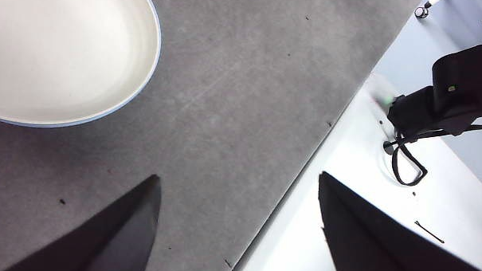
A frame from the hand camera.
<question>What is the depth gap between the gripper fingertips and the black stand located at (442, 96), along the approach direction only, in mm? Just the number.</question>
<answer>310</answer>
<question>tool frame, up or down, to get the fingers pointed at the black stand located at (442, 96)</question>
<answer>down</answer>
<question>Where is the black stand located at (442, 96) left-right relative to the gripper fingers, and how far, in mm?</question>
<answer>244 right</answer>
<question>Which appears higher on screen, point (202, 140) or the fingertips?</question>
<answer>point (202, 140)</answer>
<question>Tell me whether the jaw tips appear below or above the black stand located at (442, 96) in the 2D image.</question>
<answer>below</answer>
